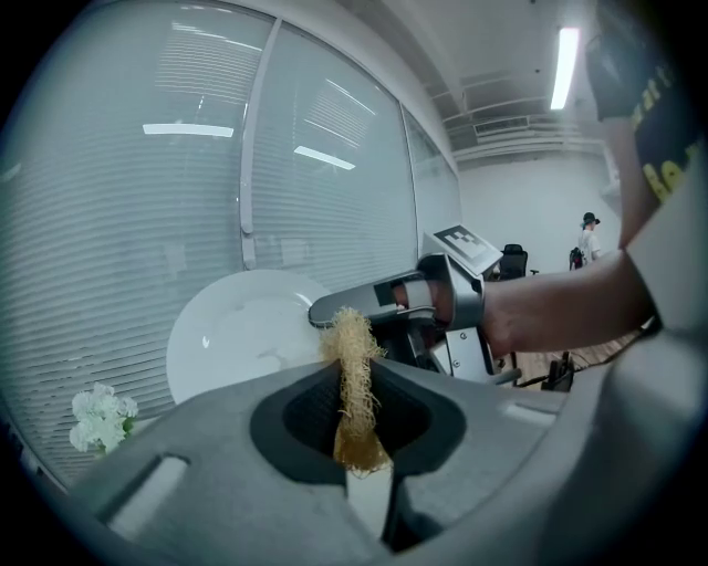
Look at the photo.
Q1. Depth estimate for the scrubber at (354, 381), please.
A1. 96 millimeters

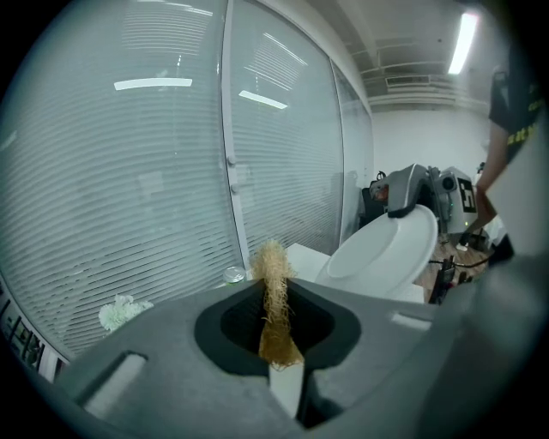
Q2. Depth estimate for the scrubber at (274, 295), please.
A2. 96 millimeters

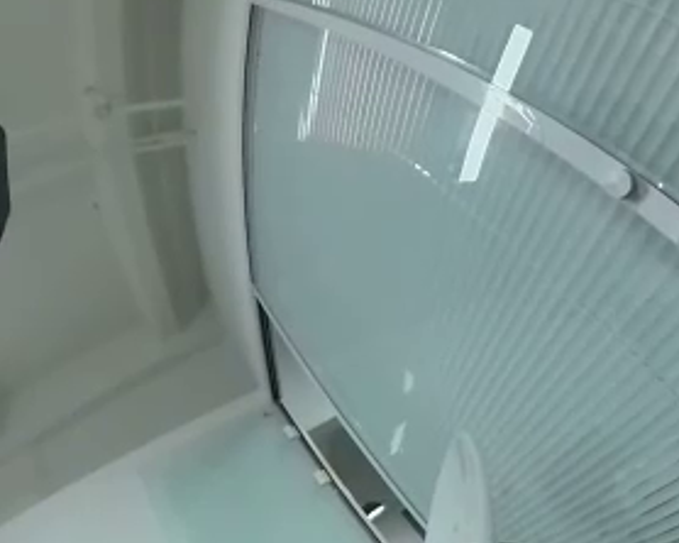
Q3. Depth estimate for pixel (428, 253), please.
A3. 650 millimeters

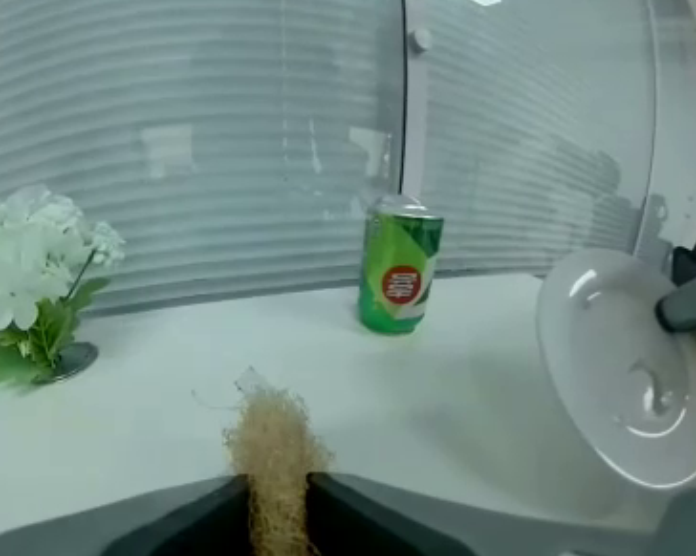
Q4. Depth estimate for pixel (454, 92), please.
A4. 433 millimeters

